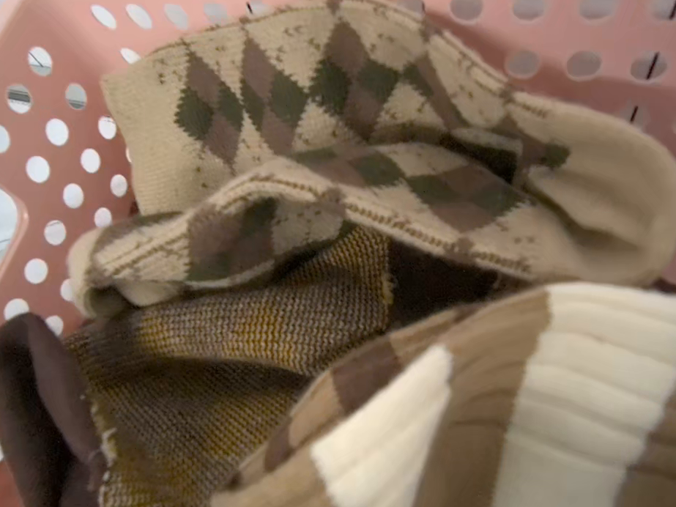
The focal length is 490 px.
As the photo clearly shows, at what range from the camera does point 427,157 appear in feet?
0.415

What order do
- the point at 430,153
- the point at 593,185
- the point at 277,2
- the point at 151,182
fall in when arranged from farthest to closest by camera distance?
the point at 151,182, the point at 277,2, the point at 430,153, the point at 593,185

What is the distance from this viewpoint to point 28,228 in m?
0.181

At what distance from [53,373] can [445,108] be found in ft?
0.377

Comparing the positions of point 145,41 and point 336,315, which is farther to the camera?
point 145,41

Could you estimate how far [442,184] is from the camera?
117 millimetres

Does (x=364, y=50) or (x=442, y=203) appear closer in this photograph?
(x=442, y=203)

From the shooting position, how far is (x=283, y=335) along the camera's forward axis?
0.366ft

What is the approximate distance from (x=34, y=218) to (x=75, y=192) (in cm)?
1.9

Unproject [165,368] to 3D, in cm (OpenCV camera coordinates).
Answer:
(-4.3, 2.7, 12.0)

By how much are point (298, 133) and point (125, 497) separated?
0.328ft

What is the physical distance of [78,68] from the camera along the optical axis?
0.191 meters

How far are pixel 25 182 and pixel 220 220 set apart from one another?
109 mm

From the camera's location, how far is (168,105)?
0.556 ft

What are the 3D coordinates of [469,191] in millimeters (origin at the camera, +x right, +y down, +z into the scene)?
(30, -13, 116)

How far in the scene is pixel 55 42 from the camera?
0.184 metres

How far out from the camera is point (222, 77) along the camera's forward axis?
0.524 feet

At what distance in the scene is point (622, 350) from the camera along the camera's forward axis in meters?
0.076

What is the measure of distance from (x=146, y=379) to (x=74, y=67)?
12.8 cm

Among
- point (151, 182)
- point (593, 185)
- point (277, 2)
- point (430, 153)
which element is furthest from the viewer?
point (151, 182)

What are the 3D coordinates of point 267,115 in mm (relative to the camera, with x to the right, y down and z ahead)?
(-21, -38, 153)

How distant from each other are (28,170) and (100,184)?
0.029 metres

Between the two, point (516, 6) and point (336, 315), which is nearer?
point (336, 315)
